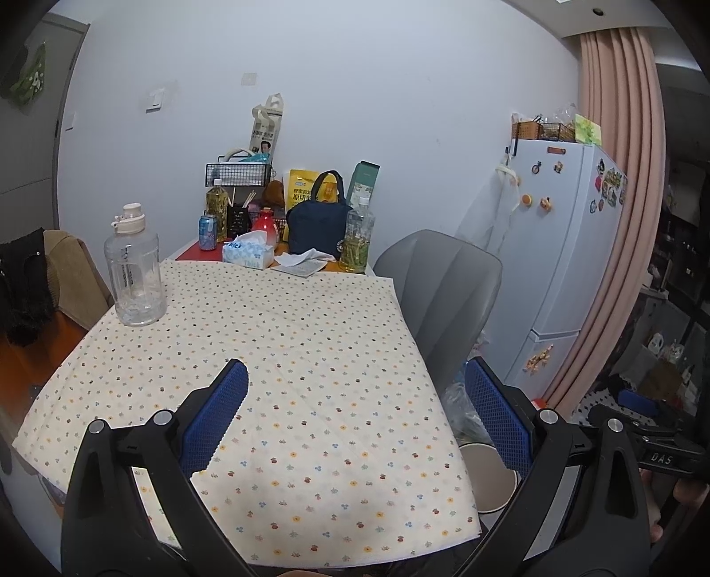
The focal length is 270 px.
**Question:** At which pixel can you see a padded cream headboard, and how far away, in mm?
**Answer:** I don't see any padded cream headboard in this image.

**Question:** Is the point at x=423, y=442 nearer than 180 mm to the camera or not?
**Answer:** No.

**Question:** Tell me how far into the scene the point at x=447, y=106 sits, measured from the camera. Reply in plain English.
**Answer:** Estimated at 1054 mm.

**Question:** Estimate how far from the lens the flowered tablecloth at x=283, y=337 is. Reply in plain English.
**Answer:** The camera is 494 mm from the flowered tablecloth at x=283, y=337.

